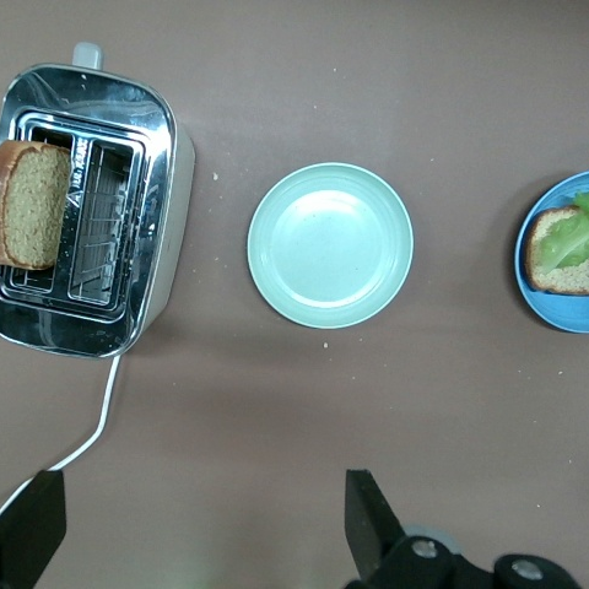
proximity winner the bread slice @ (27, 183) vs the plate @ (329, 239) = the bread slice
the plate @ (329, 239) width across = 198 mm
